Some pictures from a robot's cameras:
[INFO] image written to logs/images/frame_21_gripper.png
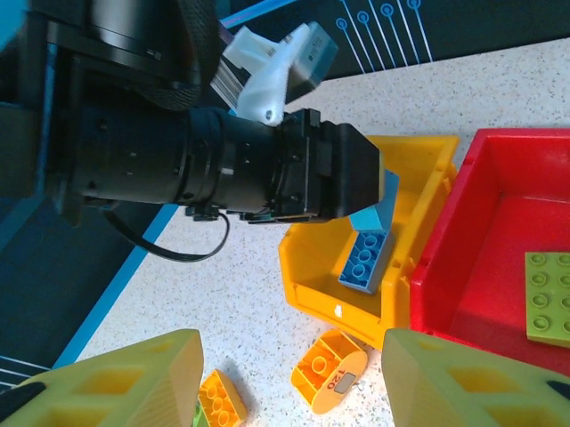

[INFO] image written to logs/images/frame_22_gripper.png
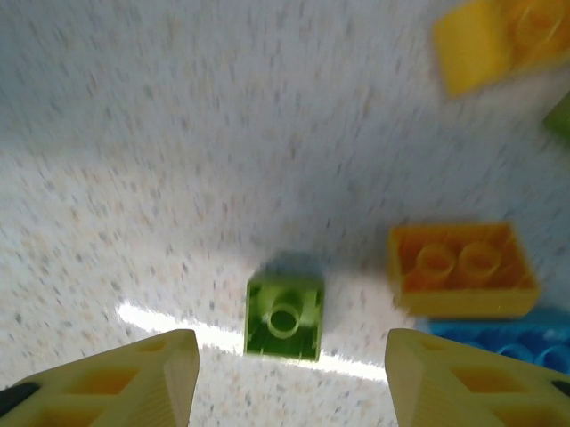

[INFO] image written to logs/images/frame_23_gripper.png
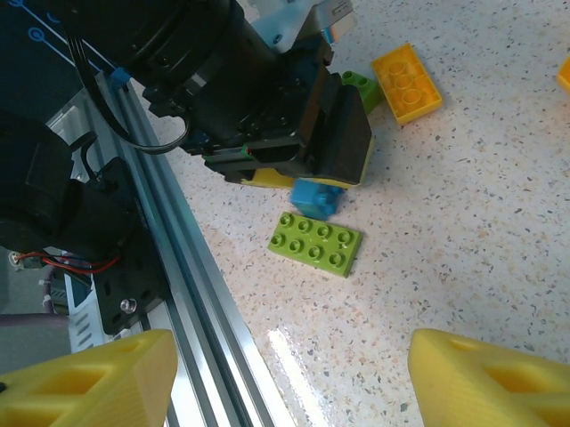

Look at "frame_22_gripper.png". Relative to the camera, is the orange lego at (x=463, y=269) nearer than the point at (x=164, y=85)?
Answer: yes
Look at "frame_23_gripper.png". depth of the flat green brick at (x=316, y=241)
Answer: About 9.7 inches.
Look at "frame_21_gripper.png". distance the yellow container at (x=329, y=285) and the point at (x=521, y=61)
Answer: About 13.1 inches apart.
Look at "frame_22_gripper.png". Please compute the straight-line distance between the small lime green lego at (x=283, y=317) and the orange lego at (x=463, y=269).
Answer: They're about 2.9 inches apart.
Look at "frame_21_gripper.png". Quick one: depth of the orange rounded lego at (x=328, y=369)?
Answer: Somewhere near 10.9 inches.
